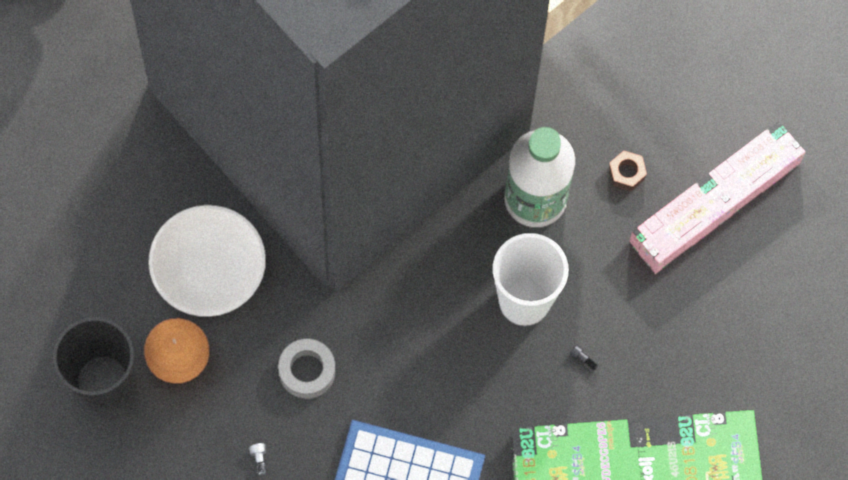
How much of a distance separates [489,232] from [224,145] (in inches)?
10.91

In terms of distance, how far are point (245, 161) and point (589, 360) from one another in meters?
0.38

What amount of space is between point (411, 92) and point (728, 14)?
55.3cm

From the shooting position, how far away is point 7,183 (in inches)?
103.96

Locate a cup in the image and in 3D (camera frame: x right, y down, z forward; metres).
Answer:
(529, 277), at (0.102, 0.036, 2.611)

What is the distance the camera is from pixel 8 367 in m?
2.58

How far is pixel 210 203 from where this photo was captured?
263.8cm

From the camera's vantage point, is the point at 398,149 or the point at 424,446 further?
the point at 424,446

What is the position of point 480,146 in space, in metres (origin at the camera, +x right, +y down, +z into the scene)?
(0.054, -0.089, 2.569)

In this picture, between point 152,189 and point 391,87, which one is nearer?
point 391,87

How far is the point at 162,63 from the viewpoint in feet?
8.31

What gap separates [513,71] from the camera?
244.3cm

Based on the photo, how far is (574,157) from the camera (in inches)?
104.69

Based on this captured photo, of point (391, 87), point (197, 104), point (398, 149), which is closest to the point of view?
point (391, 87)

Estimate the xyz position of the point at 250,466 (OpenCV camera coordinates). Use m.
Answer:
(-0.164, 0.214, 2.558)

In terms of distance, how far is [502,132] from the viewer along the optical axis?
258.7cm

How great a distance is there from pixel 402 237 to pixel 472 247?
0.07 m

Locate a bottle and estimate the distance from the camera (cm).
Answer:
(539,177), 252.1 cm

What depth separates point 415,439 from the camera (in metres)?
2.55
